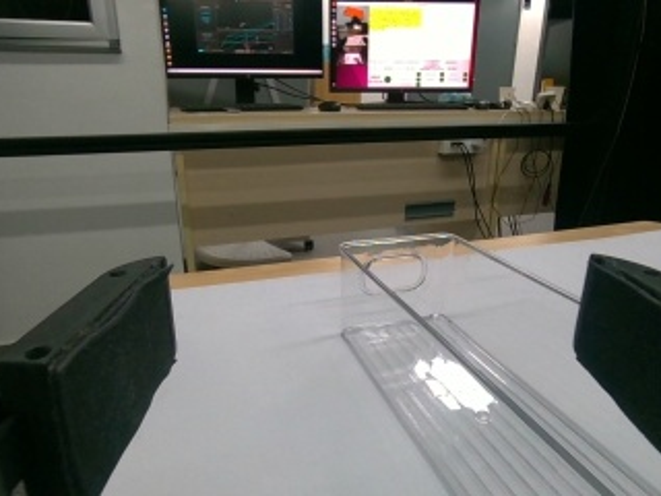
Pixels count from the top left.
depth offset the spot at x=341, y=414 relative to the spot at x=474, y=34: -158.8 centimetres
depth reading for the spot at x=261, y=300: 41.5 centimetres
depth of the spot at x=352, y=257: 30.1 centimetres
